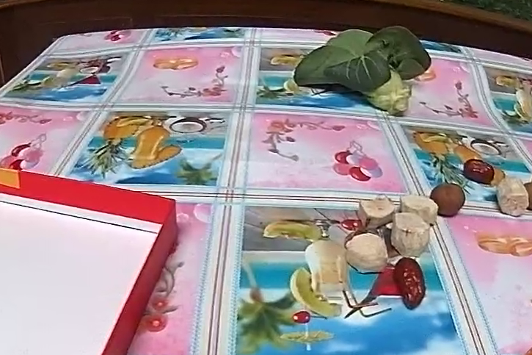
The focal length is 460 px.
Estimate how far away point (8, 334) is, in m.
0.219
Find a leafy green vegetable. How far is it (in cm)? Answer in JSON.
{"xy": [364, 67], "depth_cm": 46.2}
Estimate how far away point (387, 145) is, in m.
0.426
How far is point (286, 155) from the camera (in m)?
0.387
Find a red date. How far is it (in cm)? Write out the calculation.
Position in the image: (412, 280)
Opposite edges: (402, 259), (418, 306)
Size in pixels = √((418 − 402)² + (306 − 259)²) = 50 px
True size ≈ 3.2 cm
Depth = focal length × true size / size in pixels = 460 × 3.2 / 50 = 29.4 cm
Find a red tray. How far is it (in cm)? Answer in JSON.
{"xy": [136, 284], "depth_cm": 23.5}
